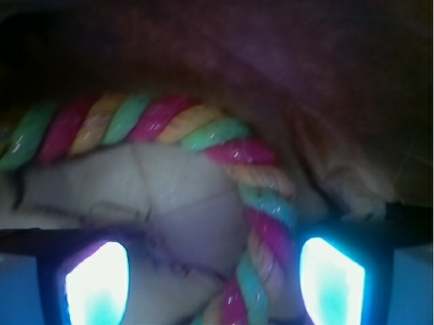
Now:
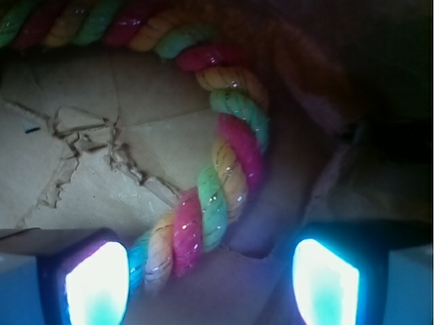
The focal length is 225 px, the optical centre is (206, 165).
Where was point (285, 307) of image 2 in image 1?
out of view
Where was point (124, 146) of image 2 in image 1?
[158, 240]
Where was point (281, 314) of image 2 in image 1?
out of view
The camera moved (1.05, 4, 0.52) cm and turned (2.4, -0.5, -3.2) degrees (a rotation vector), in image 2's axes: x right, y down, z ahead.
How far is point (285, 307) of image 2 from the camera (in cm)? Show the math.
Match in image 1: out of view, so can't triangulate
Estimated depth ≈ 7.8 cm
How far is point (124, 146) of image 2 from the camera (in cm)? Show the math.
Match in image 1: (158, 240)
Lens distortion: small
Without the rotation = (158, 240) rotated by (-2.4, 0.5, 3.2) degrees = (155, 248)
Parallax in y = 248 - 146 = 102 px
Pixels from centre = 248 - 165 = 83 px
Depth = (focal length × move down - pixels from centre × move ahead) / parallax = (225 × 4 - 83 × 0.52) / 102 = (900 - 43.16) / 102 = 856.84 / 102 = 8.4 cm
